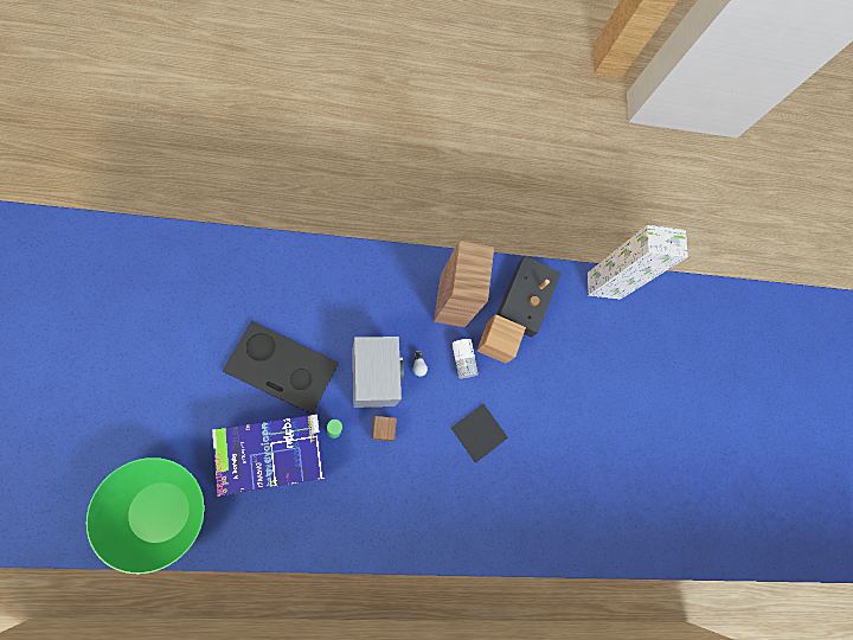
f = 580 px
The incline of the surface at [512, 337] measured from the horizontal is 0 degrees.
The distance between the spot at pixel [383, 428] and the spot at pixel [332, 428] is 9 centimeters.
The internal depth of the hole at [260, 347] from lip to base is 1 centimeter.
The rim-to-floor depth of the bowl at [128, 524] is 6 centimeters.
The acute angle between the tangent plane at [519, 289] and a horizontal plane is 1 degree.
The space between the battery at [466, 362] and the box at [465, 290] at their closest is 3 centimeters.
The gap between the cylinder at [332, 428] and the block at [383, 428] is 5 centimeters.
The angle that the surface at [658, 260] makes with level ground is 90 degrees.
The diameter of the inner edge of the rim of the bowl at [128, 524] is 15 centimeters.
